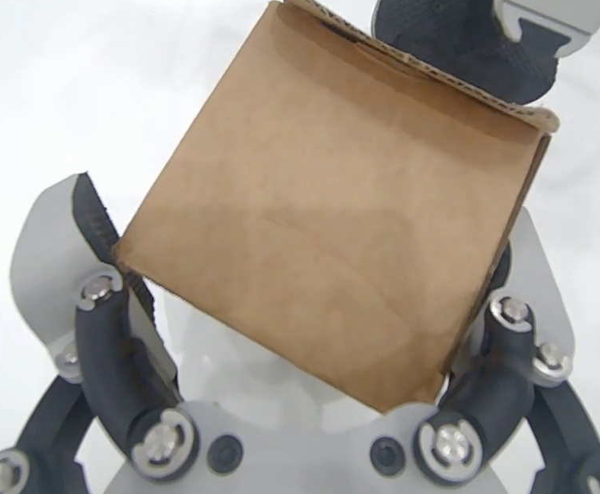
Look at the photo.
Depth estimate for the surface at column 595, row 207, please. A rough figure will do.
~17 cm.
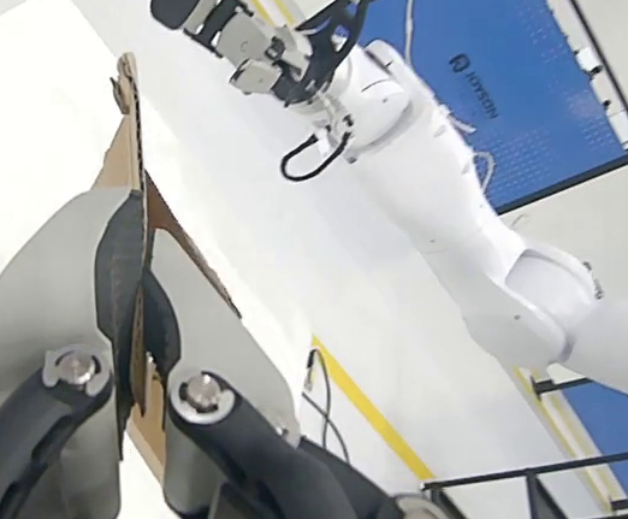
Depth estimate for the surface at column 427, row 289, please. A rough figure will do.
~323 cm.
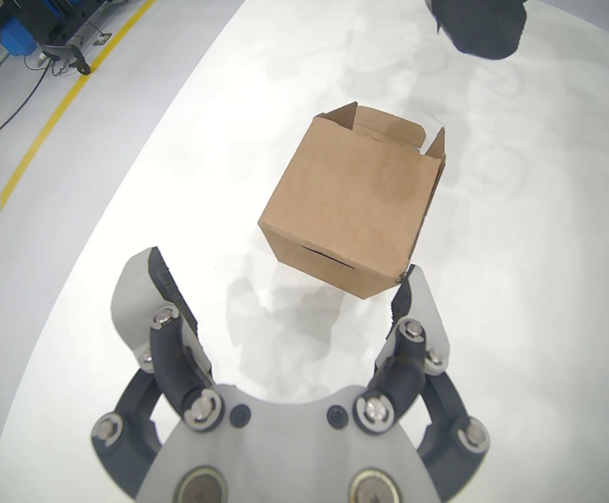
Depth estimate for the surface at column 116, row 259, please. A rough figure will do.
~21 cm.
